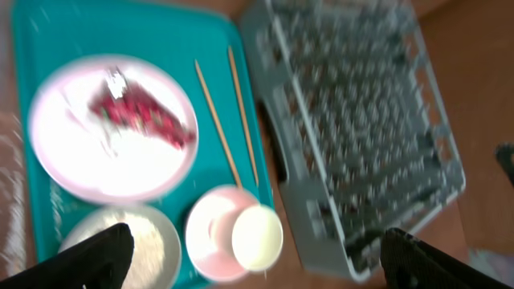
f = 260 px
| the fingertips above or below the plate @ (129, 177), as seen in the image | below |
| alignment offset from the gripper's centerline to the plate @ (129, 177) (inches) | left by 6.5, down by 4.4 |
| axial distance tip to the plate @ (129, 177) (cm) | 20.9 |
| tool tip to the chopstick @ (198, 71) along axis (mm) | 353 |
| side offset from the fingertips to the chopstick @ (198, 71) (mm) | left by 94 |
